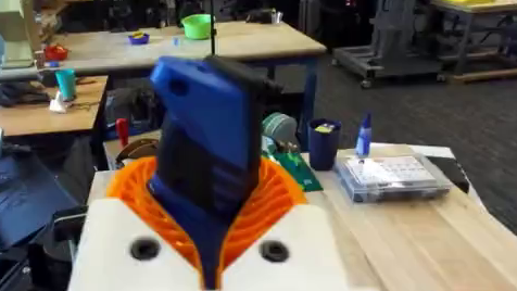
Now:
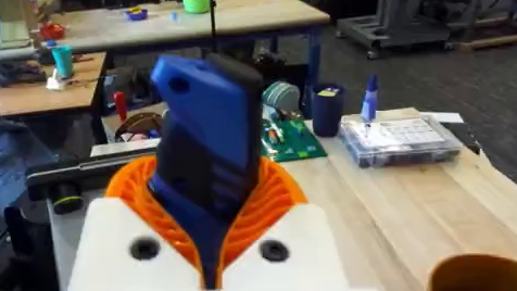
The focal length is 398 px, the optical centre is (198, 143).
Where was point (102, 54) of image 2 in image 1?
[104, 78]
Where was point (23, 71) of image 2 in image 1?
[26, 92]
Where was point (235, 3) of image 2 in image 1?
[234, 31]
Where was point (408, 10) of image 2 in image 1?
[402, 42]
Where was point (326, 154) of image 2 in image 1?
[321, 188]
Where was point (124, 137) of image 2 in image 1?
[125, 162]
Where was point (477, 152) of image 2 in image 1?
[466, 190]
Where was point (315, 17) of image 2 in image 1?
[311, 48]
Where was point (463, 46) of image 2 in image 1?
[454, 78]
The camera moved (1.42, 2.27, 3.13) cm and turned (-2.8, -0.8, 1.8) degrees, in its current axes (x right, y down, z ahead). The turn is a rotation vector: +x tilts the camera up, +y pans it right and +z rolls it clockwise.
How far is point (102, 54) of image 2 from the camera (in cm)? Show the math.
In image 1: (104, 78)
Lens distortion: small
With the camera's turn undone = (104, 78) rotated by (2.8, 0.8, -1.8) degrees = (107, 61)
Shift in y = 61 - 54 = 7 px, too small to triangulate
Depth ≈ 192.1 cm
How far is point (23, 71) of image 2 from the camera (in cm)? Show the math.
In image 1: (26, 92)
Lens distortion: small
With the camera's turn undone = (26, 92) rotated by (2.8, 0.8, -1.8) degrees = (30, 78)
Shift in x = 30 - 23 = 7 px, too small to triangulate
Depth ≈ 167.0 cm
